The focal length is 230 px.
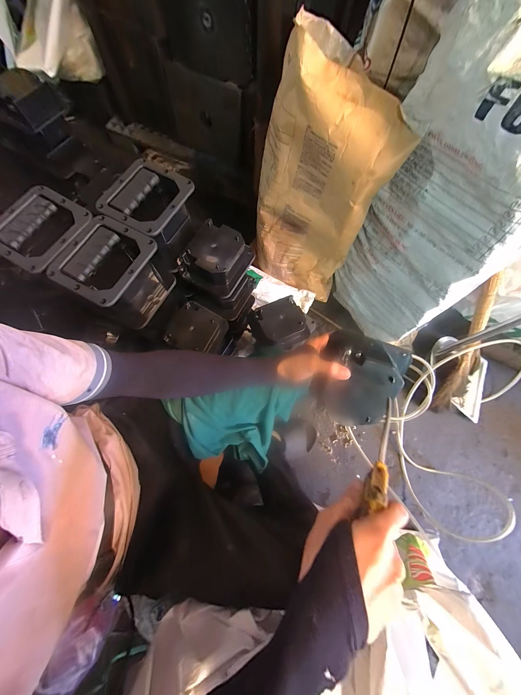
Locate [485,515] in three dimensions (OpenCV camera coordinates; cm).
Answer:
(79.2, 58.9, 80.4)

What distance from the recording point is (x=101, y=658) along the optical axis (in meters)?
0.574

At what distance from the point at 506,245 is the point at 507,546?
101.2cm

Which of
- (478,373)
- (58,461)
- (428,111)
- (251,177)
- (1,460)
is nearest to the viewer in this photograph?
(1,460)

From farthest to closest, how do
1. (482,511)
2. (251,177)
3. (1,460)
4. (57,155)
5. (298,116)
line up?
(251,177) → (482,511) → (57,155) → (298,116) → (1,460)

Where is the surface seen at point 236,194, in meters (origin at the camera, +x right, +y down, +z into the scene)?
(-0.114, -0.739, 1.102)

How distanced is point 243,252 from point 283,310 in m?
0.168

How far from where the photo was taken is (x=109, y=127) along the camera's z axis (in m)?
1.144

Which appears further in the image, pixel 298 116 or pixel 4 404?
pixel 298 116

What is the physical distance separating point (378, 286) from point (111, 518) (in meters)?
0.881

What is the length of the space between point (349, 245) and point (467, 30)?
403 mm

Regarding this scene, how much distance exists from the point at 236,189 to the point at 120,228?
0.869 metres

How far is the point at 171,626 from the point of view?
359 millimetres

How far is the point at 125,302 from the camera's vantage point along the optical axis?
1.456ft

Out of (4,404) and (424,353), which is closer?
(4,404)

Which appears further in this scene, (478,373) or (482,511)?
(478,373)

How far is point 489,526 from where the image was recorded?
2.597 feet

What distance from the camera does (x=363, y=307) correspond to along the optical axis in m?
0.870

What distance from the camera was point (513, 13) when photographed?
0.319m

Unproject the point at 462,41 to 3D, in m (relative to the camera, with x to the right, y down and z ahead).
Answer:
(0.316, -0.479, 0.358)

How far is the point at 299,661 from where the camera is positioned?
0.702 feet

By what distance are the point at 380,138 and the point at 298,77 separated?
20.3 cm

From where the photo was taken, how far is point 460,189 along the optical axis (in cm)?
45.7
